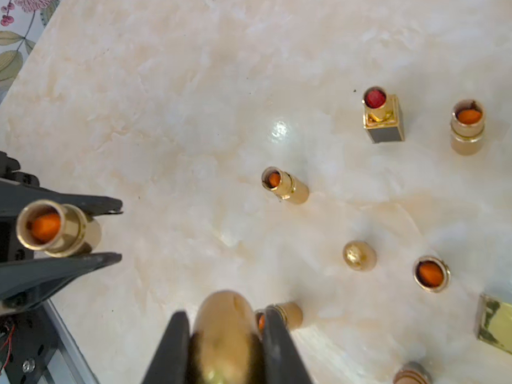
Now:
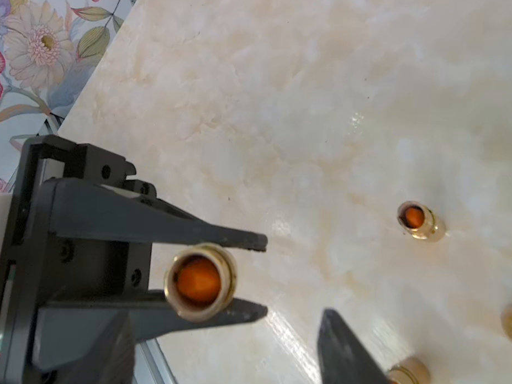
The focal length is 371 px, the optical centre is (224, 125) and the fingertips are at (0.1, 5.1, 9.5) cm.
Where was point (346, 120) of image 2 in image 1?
[233, 114]
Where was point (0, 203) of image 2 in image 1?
out of view
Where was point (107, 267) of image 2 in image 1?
out of view
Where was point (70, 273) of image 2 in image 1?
out of view
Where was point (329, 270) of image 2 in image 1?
[224, 244]
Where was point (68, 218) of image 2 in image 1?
out of view
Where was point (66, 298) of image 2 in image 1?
out of view
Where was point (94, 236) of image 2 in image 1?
out of view
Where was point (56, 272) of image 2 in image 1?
out of view
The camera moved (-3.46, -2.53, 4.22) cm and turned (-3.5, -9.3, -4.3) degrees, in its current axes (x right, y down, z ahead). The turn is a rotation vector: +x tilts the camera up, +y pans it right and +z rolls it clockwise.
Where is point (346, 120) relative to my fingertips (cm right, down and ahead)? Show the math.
In image 1: (233, 114)
Lens distortion: small
Corrected for the turn = (233, 114) rotated by (3.5, 9.3, 4.3) degrees = (296, 94)
Parallax in x = 296 − 346 = -50 px
Pixels from centre = 296 − 224 = 72 px
Depth = (focal length × move right − pixels from centre × move ahead) ÷ parallax = (371 × (-3.46) − 72 × 4.22) ÷ (-50) = (-1283.66 − 303.84) ÷ (-50) = -1587.5 ÷ (-50) = 31.8 cm
Right of the camera = (x − centre x) × depth ÷ focal length = (346 − 224) × 31.8 ÷ 371 = 10.5 cm
Down from the camera = (y − centre y) × depth ÷ focal length = (120 − 125) × 31.8 ÷ 371 = -0.4 cm
Offset = (right, down, depth) − fingertips = (10.5, -0.4, 31.8) − (0.1, 5.1, 9.5) = (10.4, -5.5, 22.3) cm
If I closed now, would that point be between the fingertips? no
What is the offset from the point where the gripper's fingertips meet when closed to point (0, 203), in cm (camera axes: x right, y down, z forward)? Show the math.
In image 1: out of view, so can't triangulate
Depth ≈ 14.5 cm
Right of the camera ≈ -8.8 cm
Down from the camera ≈ 2.8 cm
Offset = (right, down, depth) − fingertips = (-8.8, 2.8, 14.5) − (0.1, 5.1, 9.5) = (-8.9, -2.3, 5.0) cm
If I closed now, would that point be between the fingertips? no
